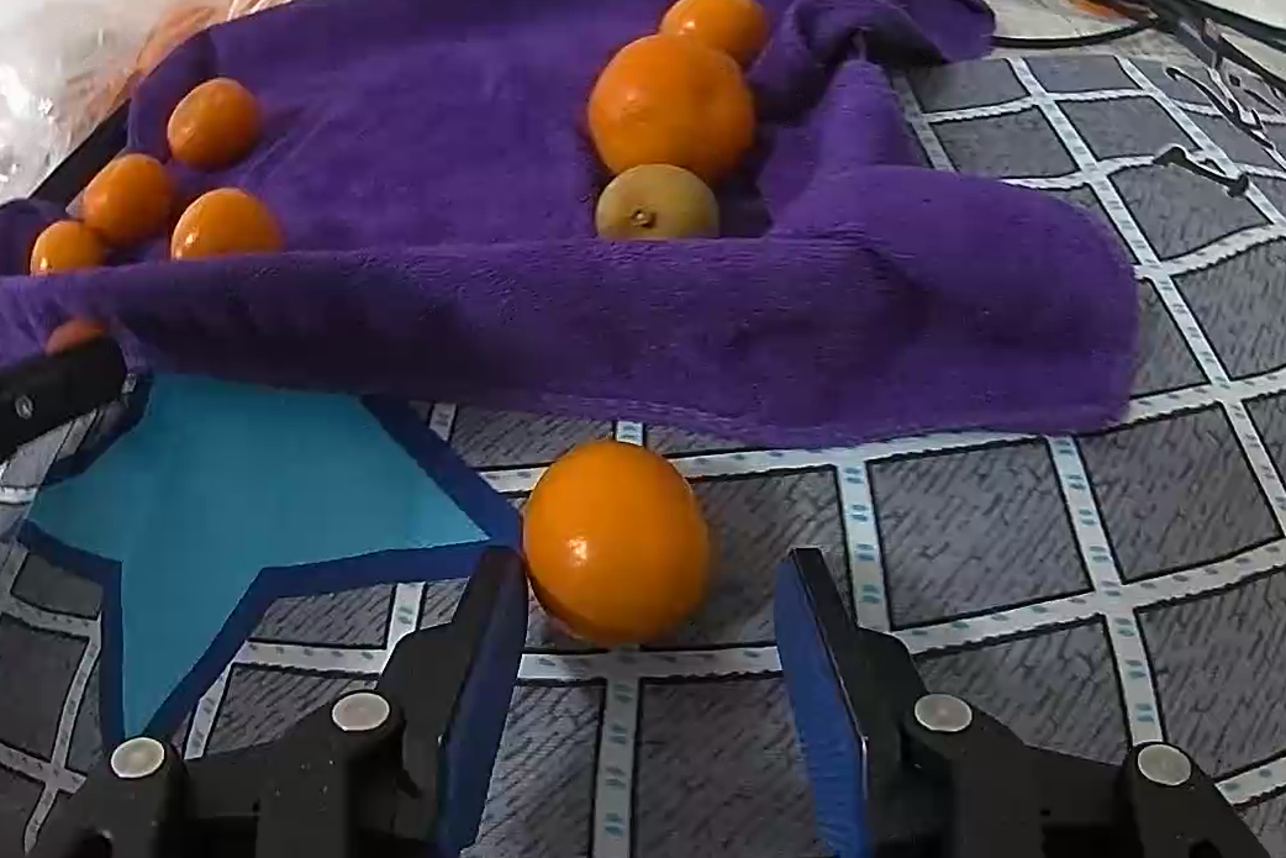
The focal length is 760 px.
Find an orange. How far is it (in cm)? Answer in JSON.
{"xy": [618, 546], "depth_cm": 10.5}
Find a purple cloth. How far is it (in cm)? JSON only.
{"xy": [871, 295], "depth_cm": 12.6}
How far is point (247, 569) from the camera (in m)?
0.14
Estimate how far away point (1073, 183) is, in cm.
17.7
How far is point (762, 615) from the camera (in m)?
0.12
